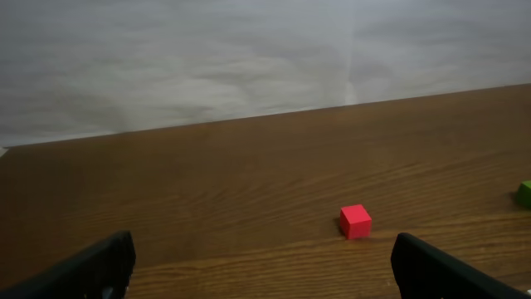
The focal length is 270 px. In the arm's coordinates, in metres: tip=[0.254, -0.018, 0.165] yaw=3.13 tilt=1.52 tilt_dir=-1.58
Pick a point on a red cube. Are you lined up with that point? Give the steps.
Red cube: at (356, 222)
Going straight down, the gripper lands: below the image
Error right in the image ≈ 0.087 m
Error up in the image ≈ 0.162 m
Image right, in the arm's axes = (cos(yaw), sin(yaw)) = (cos(3.13), sin(3.13)) = (-1.000, 0.012)
Image up, in the arm's axes = (-sin(yaw), cos(yaw)) = (-0.012, -1.000)
Move = error right × image right + error up × image up = 0.087 × (-1.000, 0.012) + 0.162 × (-0.012, -1.000) = (-0.089, -0.161) m
Target = tip + move = (0.254, -0.018) + (-0.089, -0.161) = (0.165, -0.179) m
Length of the move = √((-0.089)² + (-0.161)²) = 0.184 m
Lined up (within 0.02 m)? 0.184 ≥ 0.02, so no
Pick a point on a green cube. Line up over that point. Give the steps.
Green cube: at (524, 193)
Going straight down, the gripper lands: below the image
Error right in the image ≈ 0.302 m
Error up in the image ≈ 0.213 m
Image right, in the arm's axes = (cos(yaw), sin(yaw)) = (cos(3.13), sin(3.13)) = (-1.000, 0.012)
Image up, in the arm's axes = (-sin(yaw), cos(yaw)) = (-0.012, -1.000)
Move = error right × image right + error up × image up = 0.302 × (-1.000, 0.012) + 0.213 × (-0.012, -1.000) = (-0.305, -0.209) m
Target = tip + move = (0.254, -0.018) + (-0.305, -0.209) = (-0.051, -0.227) m
Length of the move = √((-0.305)² + (-0.209)²) = 0.370 m
Lined up before moving (within 0.02 m)? 0.370 ≥ 0.02, so no
